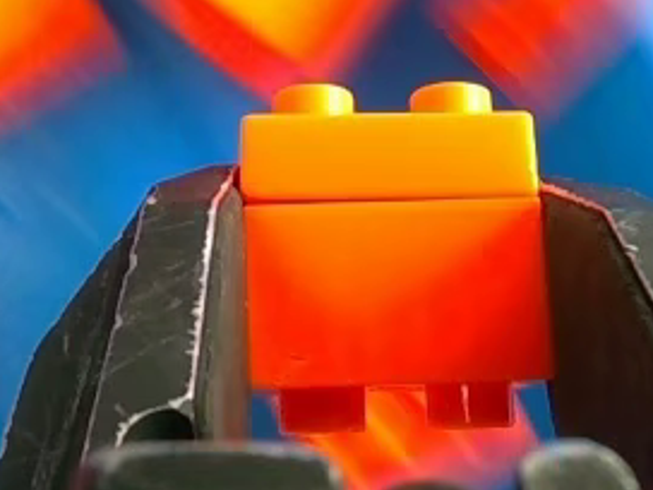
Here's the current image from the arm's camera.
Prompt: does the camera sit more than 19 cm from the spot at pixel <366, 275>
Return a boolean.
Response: false

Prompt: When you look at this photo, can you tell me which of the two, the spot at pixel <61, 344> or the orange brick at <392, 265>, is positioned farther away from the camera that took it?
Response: the orange brick at <392, 265>

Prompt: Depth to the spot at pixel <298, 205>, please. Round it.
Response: 10 cm

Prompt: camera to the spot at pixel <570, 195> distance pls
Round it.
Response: 9 cm

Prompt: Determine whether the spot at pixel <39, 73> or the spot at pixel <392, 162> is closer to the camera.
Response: the spot at pixel <392, 162>

